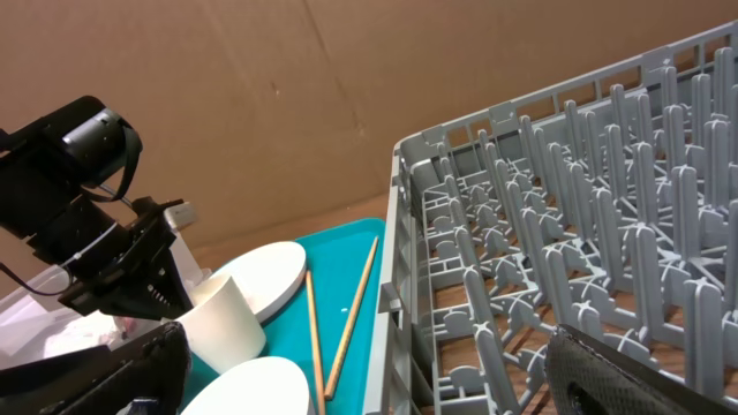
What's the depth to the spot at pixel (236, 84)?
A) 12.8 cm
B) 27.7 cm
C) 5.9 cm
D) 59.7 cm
D) 59.7 cm
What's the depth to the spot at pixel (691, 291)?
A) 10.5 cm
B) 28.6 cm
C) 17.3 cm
C) 17.3 cm
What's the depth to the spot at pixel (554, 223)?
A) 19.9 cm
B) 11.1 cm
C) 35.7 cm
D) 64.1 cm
C) 35.7 cm
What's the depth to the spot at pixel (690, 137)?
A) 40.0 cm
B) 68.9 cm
A) 40.0 cm
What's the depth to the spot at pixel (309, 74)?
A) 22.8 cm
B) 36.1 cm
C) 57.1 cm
C) 57.1 cm
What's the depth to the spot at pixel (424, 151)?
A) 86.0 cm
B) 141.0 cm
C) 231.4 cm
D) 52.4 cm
D) 52.4 cm
